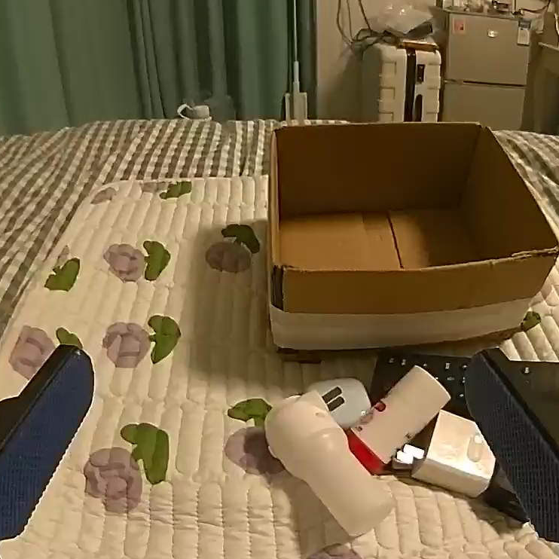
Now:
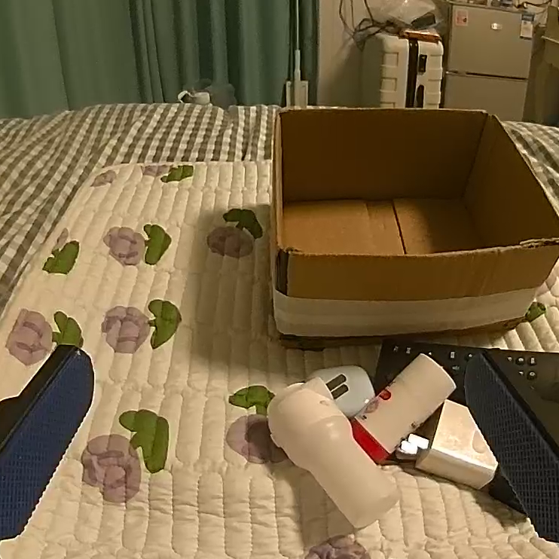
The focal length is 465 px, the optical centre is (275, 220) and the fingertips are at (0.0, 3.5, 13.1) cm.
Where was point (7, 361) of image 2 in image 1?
[11, 376]
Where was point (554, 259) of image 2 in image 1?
[548, 269]
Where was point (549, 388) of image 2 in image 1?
[546, 393]
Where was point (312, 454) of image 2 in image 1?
[308, 465]
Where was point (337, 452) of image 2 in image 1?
[333, 462]
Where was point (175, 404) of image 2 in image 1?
[175, 417]
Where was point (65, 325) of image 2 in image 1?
[67, 341]
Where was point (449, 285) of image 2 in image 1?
[443, 297]
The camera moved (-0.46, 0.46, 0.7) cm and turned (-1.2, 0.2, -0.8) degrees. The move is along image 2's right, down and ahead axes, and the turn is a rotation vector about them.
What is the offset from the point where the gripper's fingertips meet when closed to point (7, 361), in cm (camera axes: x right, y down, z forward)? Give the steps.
Match in image 1: (11, 376)
Lens distortion: too large to triangulate
Depth ≈ 25.9 cm
Right of the camera ≈ -17.6 cm
Down from the camera ≈ 9.3 cm
Offset = (right, down, depth) - fingertips = (-17.6, 9.3, 25.9) - (0.0, 3.5, 13.1) = (-17.6, 5.8, 12.8) cm
Between the fingers? no
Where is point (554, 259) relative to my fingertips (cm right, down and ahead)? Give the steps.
Match in image 1: (548, 269)
Lens distortion: too large to triangulate
Depth ≈ 29.9 cm
Right of the camera ≈ 20.7 cm
Down from the camera ≈ 2.9 cm
Offset = (right, down, depth) - fingertips = (20.7, 2.9, 29.9) - (0.0, 3.5, 13.1) = (20.7, -0.6, 16.8) cm
Between the fingers? no
